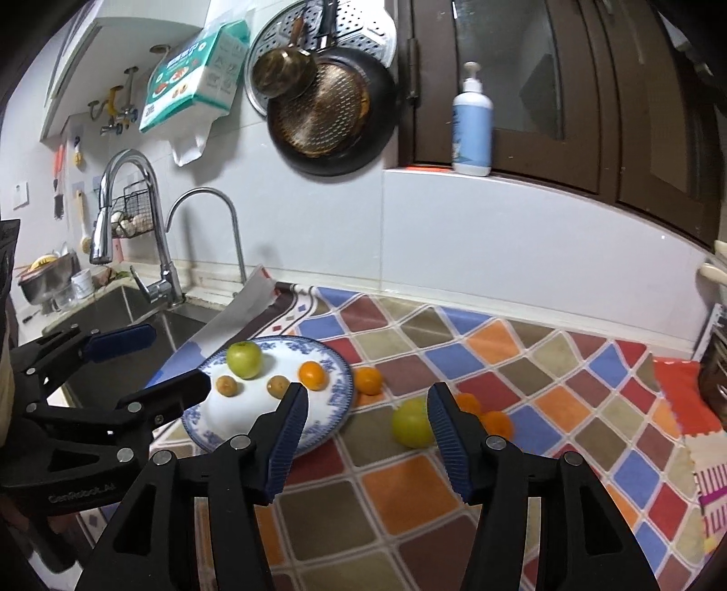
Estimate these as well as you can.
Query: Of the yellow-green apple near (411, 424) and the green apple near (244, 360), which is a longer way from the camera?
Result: the green apple
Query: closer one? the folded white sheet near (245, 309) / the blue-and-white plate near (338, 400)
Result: the blue-and-white plate
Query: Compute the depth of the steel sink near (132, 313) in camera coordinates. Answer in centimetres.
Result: 54.9 centimetres
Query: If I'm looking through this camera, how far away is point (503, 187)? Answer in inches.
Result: 13.5 inches
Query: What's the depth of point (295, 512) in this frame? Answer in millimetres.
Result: 191 millimetres
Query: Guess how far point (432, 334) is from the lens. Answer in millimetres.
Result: 437 millimetres
